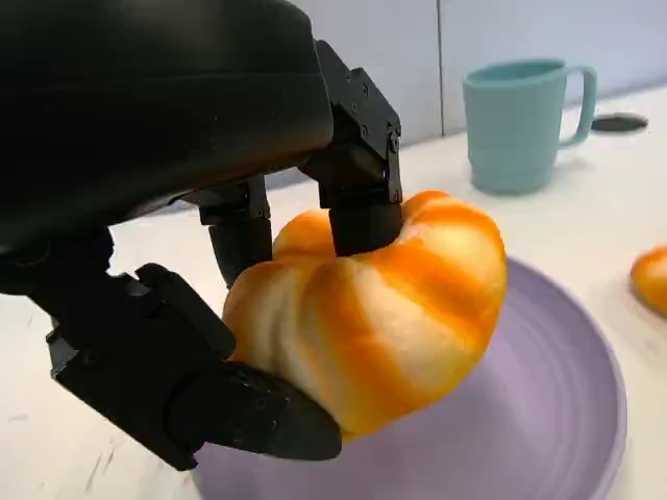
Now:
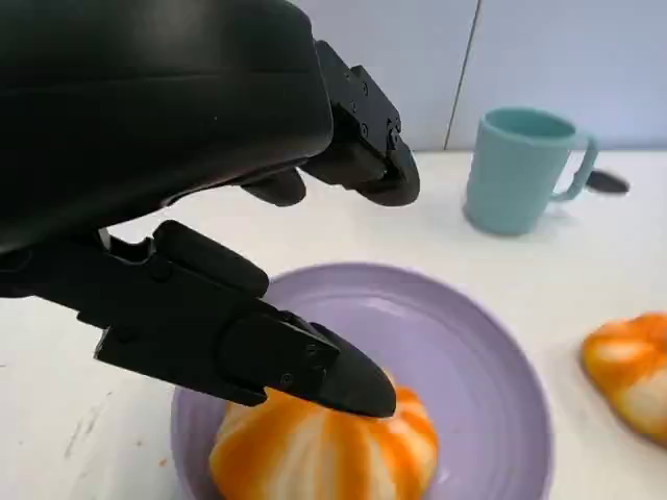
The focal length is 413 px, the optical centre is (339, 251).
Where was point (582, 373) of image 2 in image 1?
[640, 305]
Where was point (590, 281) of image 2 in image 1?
[625, 215]
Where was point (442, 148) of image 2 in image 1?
[440, 134]
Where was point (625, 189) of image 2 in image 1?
[642, 124]
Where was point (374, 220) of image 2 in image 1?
hidden
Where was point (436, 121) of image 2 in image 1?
[425, 107]
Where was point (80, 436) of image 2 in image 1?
[100, 468]
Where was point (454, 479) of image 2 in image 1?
[515, 440]
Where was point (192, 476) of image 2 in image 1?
[211, 480]
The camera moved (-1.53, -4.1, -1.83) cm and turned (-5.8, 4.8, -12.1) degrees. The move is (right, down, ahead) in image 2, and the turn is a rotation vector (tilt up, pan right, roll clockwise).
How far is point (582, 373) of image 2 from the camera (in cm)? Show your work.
Same point in image 1: (640, 305)
Lens distortion: small
Corrected for the turn = (640, 305) rotated by (5.8, -4.8, 12.1) degrees = (574, 316)
Disparity in y = 316 - 373 = -57 px
Pixels from centre = 316 - 251 = 65 px
Depth = (focal length · move down - pixels from centre · move ahead) / disparity = (413 · (-4.1) - 65 · (-1.83)) / (-57) = (-1693.3 - (-118.95)) / (-57) = -1574.35 / (-57) = 27.6 cm
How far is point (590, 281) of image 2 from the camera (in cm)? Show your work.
Same point in image 1: (625, 215)
Lens distortion: small
Corrected for the turn = (625, 215) rotated by (5.8, -4.8, 12.1) degrees = (584, 231)
Disparity in y = 231 - 281 = -50 px
Pixels from centre = 231 - 251 = -20 px
Depth = (focal length · move down - pixels from centre · move ahead) / disparity = (413 · (-4.1) - (-20) · (-1.83)) / (-50) = (-1693.3 - 36.6) / (-50) = -1729.9 / (-50) = 34.6 cm
